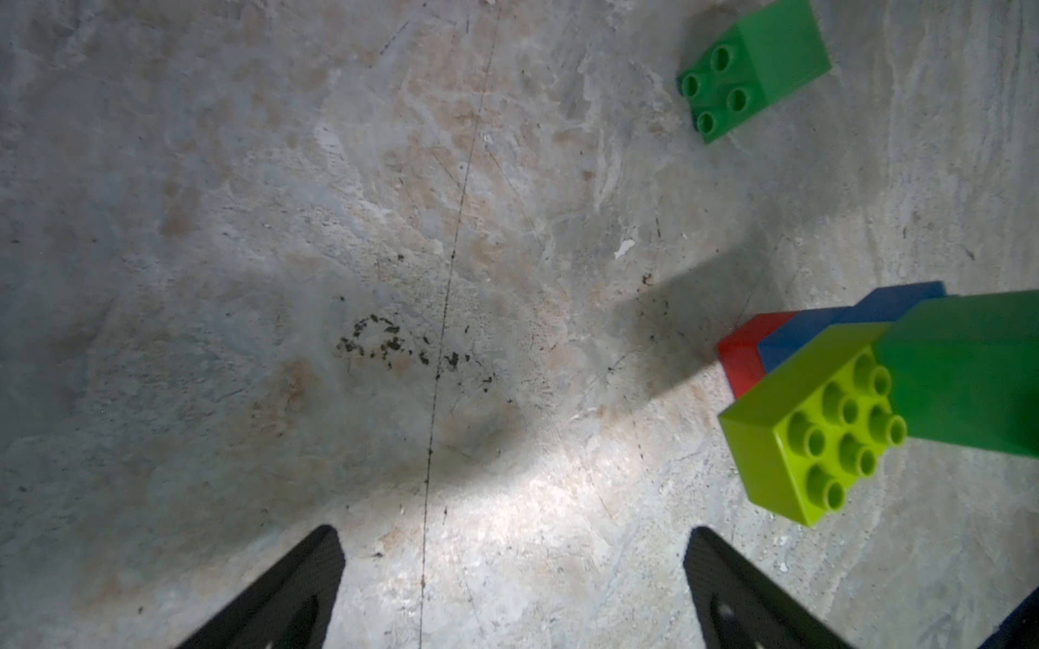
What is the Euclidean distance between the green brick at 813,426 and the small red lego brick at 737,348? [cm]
6.1 cm

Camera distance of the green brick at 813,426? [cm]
10.2 cm

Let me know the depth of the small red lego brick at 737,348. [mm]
158 mm

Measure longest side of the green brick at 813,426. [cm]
5.3 cm

